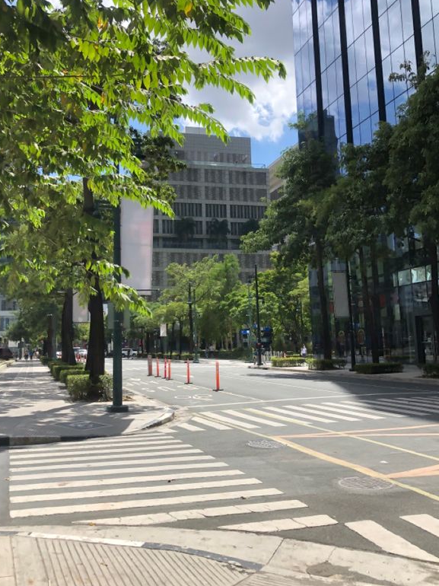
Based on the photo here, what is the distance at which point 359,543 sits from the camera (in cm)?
573

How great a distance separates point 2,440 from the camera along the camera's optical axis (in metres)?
12.1

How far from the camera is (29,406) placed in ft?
61.3

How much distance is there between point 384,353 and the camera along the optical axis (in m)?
39.3

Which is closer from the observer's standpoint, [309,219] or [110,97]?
[110,97]

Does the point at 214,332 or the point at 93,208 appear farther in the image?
the point at 214,332

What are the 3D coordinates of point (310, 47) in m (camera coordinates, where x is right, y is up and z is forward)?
(7.28, 19.57, 46.87)

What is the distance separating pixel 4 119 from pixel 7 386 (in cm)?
2621

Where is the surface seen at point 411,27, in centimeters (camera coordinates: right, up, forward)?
(1074, 1484, 3286)

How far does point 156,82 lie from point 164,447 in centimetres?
790

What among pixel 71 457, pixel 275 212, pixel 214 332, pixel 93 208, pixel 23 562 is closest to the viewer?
pixel 23 562

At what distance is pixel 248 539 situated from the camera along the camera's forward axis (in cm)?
581

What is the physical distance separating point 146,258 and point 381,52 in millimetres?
27068

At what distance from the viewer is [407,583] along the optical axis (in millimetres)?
4811

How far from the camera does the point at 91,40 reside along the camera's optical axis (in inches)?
186

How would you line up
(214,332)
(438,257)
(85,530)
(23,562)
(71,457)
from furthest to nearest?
(214,332), (438,257), (71,457), (85,530), (23,562)

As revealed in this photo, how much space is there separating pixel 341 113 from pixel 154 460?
36.4m

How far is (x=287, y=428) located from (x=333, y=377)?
18571 millimetres

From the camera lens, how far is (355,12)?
4005cm

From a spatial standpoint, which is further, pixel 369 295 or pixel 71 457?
pixel 369 295

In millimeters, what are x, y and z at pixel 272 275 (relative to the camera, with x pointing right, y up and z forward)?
(6024, 1969, 67676)

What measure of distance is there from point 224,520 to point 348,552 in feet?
4.89

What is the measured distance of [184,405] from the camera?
19164 millimetres
